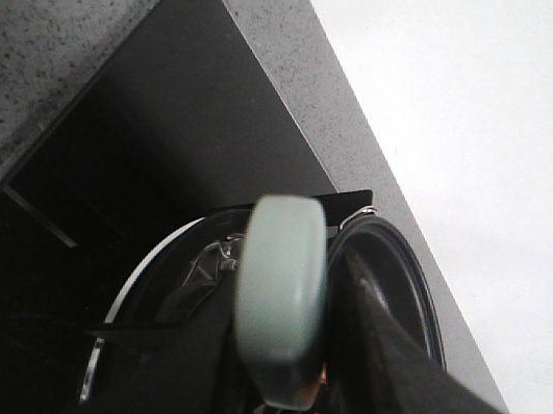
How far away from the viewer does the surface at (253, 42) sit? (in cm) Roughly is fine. 31 cm
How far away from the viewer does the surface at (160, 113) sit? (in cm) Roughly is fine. 24 cm
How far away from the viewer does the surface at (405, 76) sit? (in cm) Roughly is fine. 40 cm
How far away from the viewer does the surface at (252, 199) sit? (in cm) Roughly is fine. 30 cm
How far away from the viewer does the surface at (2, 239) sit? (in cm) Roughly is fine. 18 cm
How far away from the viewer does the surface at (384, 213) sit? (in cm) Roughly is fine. 46 cm
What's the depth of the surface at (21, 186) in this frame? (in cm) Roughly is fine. 18 cm
